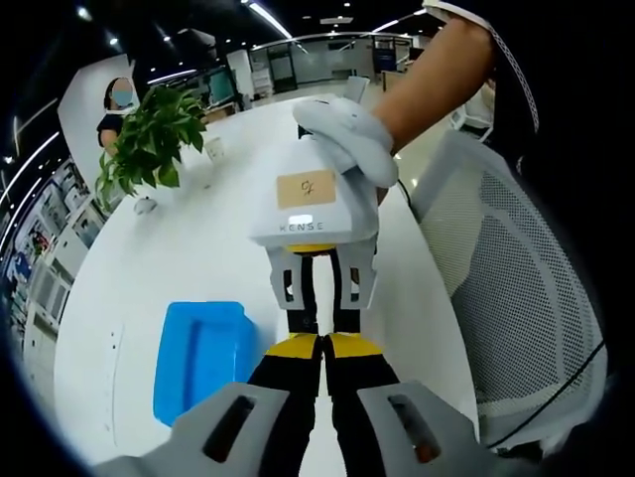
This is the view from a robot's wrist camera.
(1) the depth at the point at (482, 255)? I need it in m.
Solution: 0.232
(2) need distance the point at (221, 264) to the point at (236, 374)
I need it in m.
Solution: 0.203
(3) What is the range offset of the point at (201, 249) behind the point at (236, 374)? I need it in m.
Solution: 0.191
(4) closer to camera: the point at (336, 138) or the point at (169, 178)?
Solution: point at (336, 138)
(5) how far between the point at (482, 255) and the point at (336, 138)
I need it in m.
Solution: 0.272
(6) Please report the distance between the lens and the point at (221, 264). I need it in m.
Solution: 0.326
(7) Let me know the depth of the point at (372, 62). I need it in m.
Solution: 4.542
